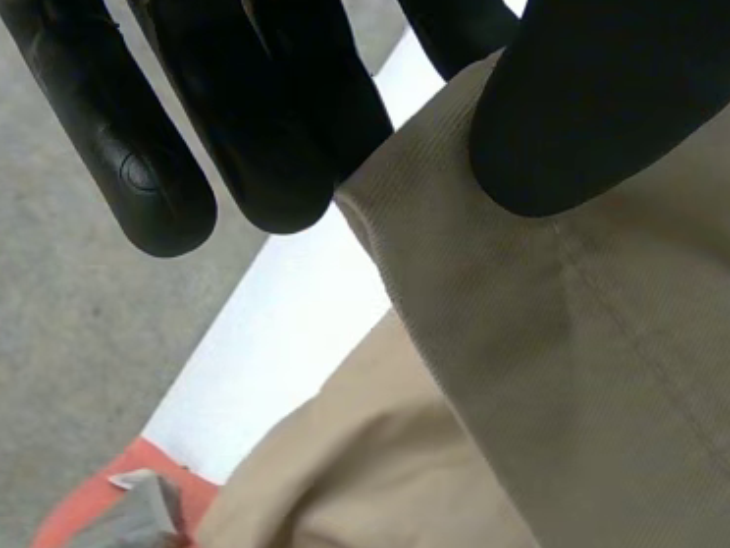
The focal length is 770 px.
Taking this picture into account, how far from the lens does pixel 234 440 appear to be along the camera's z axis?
1.914 ft

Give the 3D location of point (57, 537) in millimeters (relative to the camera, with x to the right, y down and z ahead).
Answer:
(-208, 178, 530)

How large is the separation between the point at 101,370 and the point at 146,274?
98 mm

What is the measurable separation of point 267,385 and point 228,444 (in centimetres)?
5.2

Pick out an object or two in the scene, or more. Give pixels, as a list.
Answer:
- shorts (725,413)

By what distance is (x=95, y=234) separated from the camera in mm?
712

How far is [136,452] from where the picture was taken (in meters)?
0.638

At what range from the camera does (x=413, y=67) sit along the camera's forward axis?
759 millimetres

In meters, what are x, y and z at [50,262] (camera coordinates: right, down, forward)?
(-0.284, -0.011, 0.696)

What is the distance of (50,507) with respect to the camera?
28.27 inches

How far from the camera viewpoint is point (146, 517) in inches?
19.48

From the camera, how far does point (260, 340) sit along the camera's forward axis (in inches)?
25.75

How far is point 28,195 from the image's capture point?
681 mm

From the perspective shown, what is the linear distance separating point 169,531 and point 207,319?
0.306 metres
